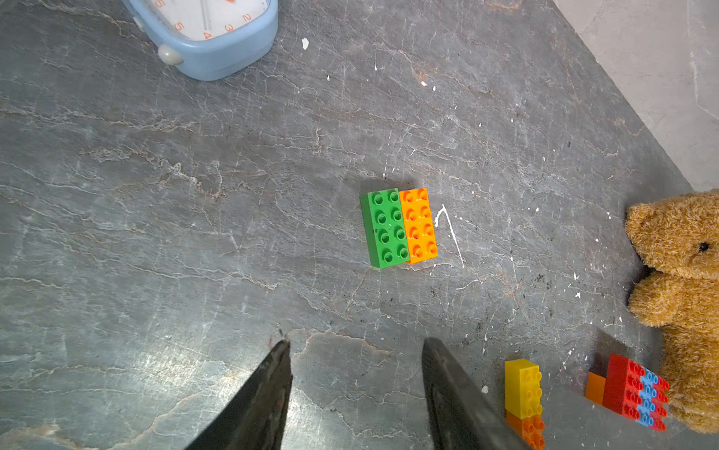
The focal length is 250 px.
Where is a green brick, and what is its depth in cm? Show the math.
Position in the image: (380, 205)
Endpoints: (365, 232), (403, 225)
Apparent span = sqrt((403 - 365)^2 + (232 - 225)^2) = 39 px
True span ≈ 3.5 cm
Depth = focal length * true span / apparent span = 250 * 3.5 / 39 = 22.4 cm
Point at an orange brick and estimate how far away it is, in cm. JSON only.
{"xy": [528, 427], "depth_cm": 26.6}
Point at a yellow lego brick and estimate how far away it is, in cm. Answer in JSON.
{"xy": [522, 375], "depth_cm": 27.2}
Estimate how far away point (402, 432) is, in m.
0.236
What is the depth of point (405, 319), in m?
0.247
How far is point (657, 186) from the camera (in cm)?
45.3
